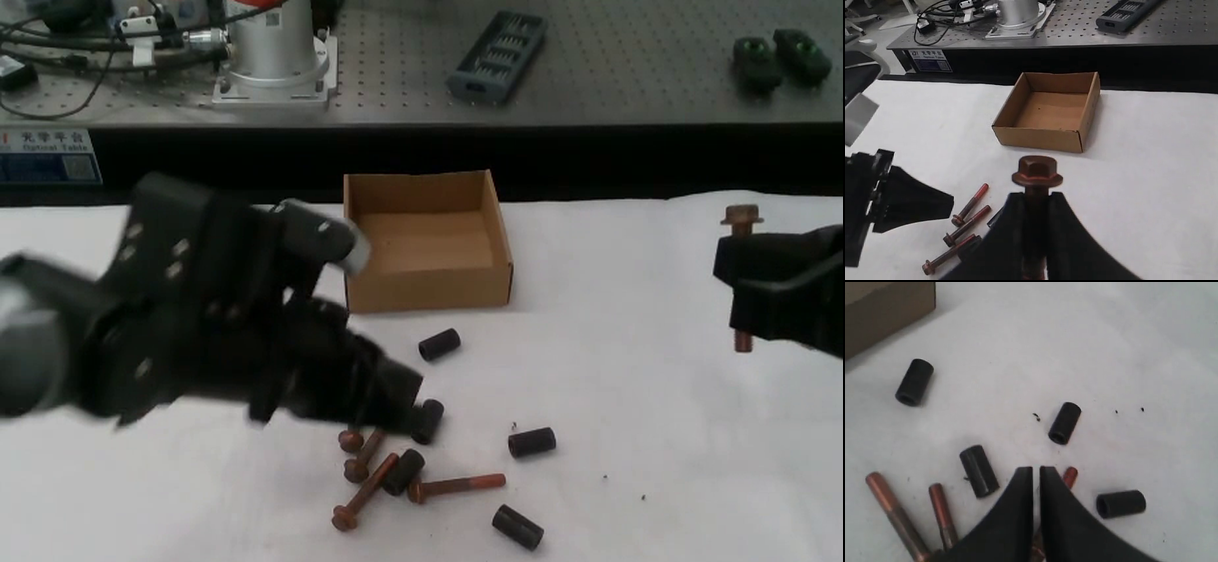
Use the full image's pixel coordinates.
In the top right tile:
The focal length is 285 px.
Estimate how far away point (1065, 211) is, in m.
0.09
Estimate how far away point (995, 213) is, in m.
0.40
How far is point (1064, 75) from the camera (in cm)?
51.4
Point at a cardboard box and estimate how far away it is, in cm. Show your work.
Pixel: (1046, 111)
Edge pixels: (1004, 103), (1095, 113)
Span in pixels = sqrt((1095 - 1004)^2 + (113 - 103)^2) = 92 px
Physical span: about 15.6 cm
Depth = focal length * physical span / span in pixels = 285 * 15.6 / 92 = 48.3 cm
